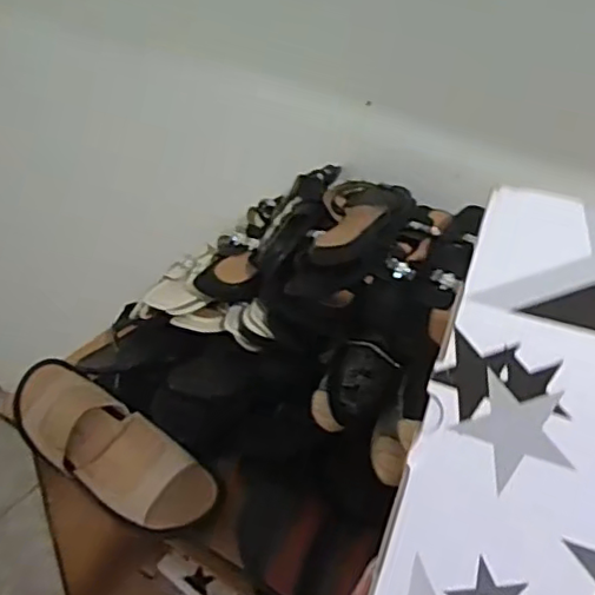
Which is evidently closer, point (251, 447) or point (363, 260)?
point (363, 260)

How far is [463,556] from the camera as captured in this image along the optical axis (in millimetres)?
295

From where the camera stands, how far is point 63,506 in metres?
1.129

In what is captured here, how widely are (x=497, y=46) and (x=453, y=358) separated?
586 millimetres

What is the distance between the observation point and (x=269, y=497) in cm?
92.5

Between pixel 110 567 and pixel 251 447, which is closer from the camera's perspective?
pixel 251 447

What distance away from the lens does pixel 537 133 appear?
2.642 ft

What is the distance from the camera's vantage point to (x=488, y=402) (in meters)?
0.324

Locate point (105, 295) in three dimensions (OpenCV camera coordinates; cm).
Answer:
(-45.4, -1.2, 171.4)

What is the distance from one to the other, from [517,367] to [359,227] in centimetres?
44.9

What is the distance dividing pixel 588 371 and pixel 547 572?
0.298ft

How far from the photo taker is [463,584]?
0.291 meters

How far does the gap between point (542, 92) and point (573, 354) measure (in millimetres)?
556

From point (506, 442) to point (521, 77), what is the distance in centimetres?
60.6

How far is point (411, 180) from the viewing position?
0.916 meters

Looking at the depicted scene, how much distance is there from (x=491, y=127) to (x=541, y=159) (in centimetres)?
7.2

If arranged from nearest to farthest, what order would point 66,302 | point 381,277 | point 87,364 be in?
1. point 381,277
2. point 87,364
3. point 66,302

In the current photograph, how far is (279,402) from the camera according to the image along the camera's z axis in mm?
917

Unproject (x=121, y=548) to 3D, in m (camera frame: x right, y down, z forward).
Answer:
(-0.285, 0.409, 1.231)

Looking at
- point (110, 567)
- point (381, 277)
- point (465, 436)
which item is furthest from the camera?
point (110, 567)

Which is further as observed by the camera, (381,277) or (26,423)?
(26,423)

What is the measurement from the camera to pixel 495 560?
0.960 ft

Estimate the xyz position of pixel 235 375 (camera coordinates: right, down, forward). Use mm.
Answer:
(-77, 96, 916)
